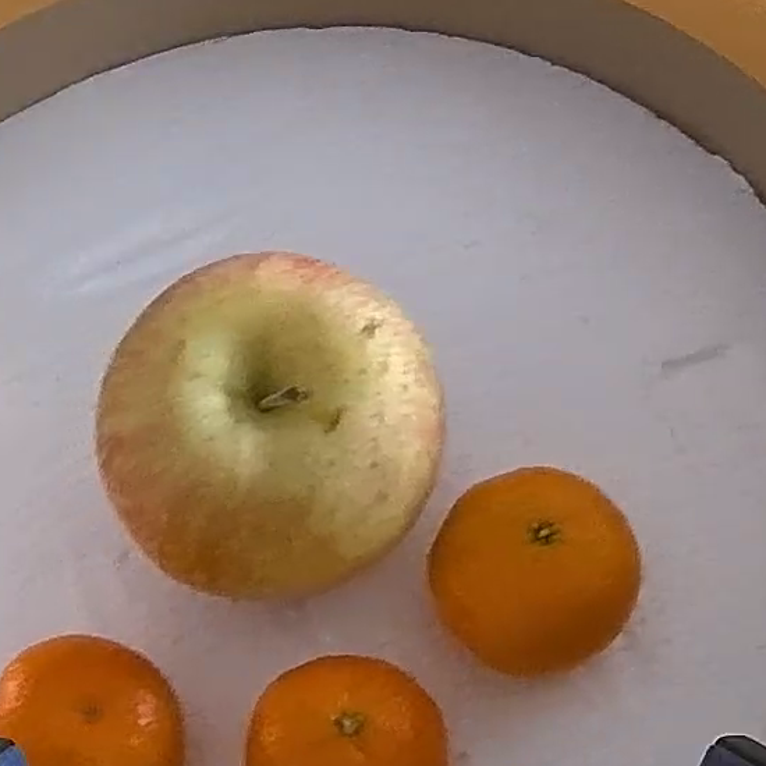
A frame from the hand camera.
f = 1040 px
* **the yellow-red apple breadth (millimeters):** 75
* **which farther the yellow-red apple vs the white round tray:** white round tray
